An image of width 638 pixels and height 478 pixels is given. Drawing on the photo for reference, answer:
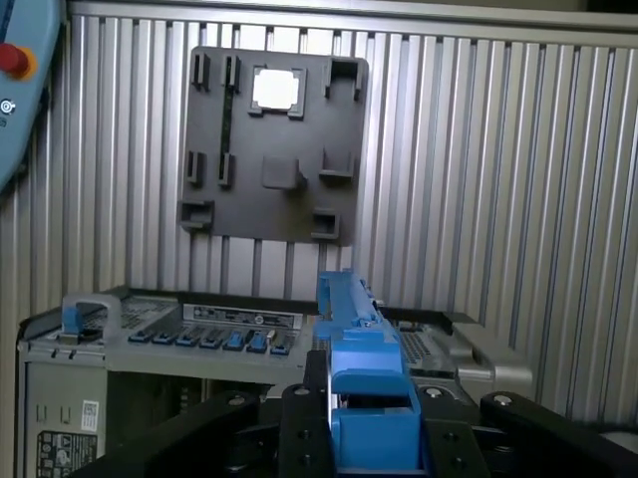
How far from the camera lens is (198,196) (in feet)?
1.51

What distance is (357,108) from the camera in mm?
454

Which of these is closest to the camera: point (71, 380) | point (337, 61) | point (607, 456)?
point (607, 456)

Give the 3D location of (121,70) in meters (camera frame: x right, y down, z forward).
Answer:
(-0.233, -0.206, 0.462)

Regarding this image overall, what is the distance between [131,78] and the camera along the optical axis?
462 mm

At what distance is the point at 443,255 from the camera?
0.47m

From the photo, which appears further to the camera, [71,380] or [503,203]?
[503,203]

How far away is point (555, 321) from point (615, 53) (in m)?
0.32

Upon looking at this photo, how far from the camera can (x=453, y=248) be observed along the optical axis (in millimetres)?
472

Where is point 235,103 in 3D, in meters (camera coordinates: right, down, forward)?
(-0.095, -0.164, 0.455)

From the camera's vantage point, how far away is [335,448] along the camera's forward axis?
0.319 feet

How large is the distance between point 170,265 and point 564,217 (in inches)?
18.70

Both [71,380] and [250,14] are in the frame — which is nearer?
[71,380]

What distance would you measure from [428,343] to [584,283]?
9.17 inches

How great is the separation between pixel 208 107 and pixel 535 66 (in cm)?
38.7

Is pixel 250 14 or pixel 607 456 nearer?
pixel 607 456

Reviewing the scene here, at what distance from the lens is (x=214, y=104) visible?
1.491 feet

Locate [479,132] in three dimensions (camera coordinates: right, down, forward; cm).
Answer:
(19.1, -13.2, 46.5)

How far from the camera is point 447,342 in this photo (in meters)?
0.39

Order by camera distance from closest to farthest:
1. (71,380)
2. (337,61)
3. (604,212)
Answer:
1. (71,380)
2. (337,61)
3. (604,212)

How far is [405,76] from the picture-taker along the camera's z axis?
0.46 m

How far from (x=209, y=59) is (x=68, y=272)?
0.30 metres

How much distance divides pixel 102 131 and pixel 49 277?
187mm
